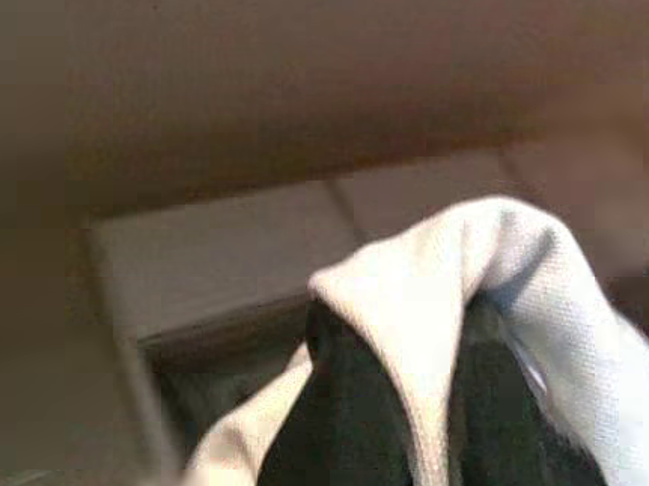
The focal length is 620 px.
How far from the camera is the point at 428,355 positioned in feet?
0.231

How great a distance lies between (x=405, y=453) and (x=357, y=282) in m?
0.028

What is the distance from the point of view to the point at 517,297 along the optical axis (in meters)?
0.090

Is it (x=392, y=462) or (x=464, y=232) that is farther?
(x=464, y=232)

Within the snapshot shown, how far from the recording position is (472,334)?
7.7 cm

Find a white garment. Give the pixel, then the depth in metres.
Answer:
(550, 345), 0.090 metres

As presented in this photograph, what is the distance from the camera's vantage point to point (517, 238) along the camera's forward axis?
3.60 inches

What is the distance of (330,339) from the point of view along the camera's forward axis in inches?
3.02

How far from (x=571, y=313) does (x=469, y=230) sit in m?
0.019

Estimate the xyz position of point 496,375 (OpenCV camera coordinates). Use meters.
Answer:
(0.020, 0.015, 0.069)

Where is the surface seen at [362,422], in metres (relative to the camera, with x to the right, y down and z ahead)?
(0.004, 0.019, 0.064)

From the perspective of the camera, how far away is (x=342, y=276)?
8.7 cm

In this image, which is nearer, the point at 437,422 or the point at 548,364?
the point at 437,422

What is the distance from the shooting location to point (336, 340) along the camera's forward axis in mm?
75

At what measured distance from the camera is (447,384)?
6.9 cm
